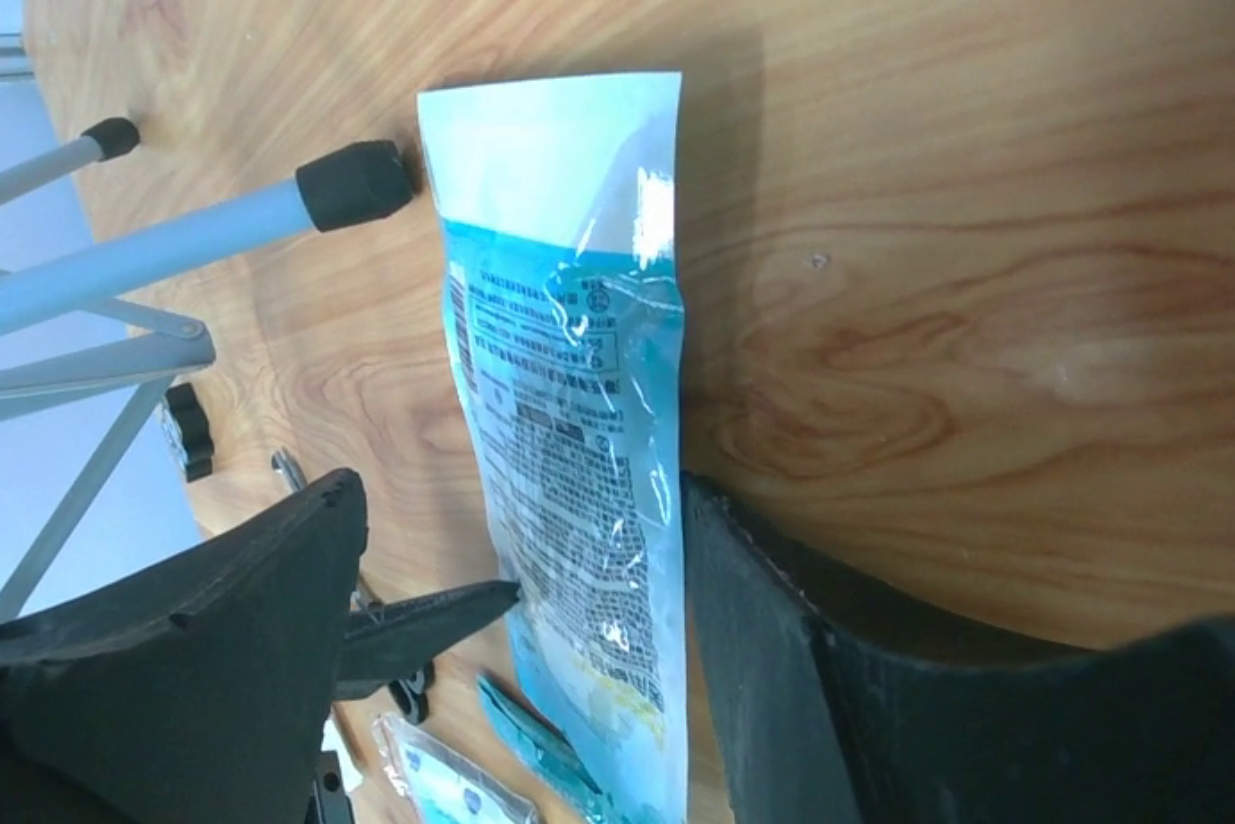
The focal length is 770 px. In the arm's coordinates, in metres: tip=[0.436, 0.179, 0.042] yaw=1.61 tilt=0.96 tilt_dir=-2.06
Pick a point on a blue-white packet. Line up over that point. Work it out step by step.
Blue-white packet: pixel (551, 149)
Spot straight below the gripper: (580, 460)
Gap right in the picture ≈ -0.009 m
Gap up in the picture ≈ 0.060 m
Picture right, in the arm's axes = (cos(yaw), sin(yaw)) = (cos(1.61), sin(1.61)) = (-0.039, 0.999)
Picture up, in the arm's axes = (-sin(yaw), cos(yaw)) = (-0.999, -0.039)
Move = gap right × picture right + gap up × picture up = -0.009 × (-0.039, 0.999) + 0.060 × (-0.999, -0.039) = (-0.060, -0.011) m
Goal = tip + move = (0.436, 0.179) + (-0.060, -0.011) = (0.376, 0.168) m
Distance to move = √((-0.060)² + (-0.011)²) = 0.061 m
Lined up before moving (within 0.02 m)? 0.061 ≥ 0.02, so no
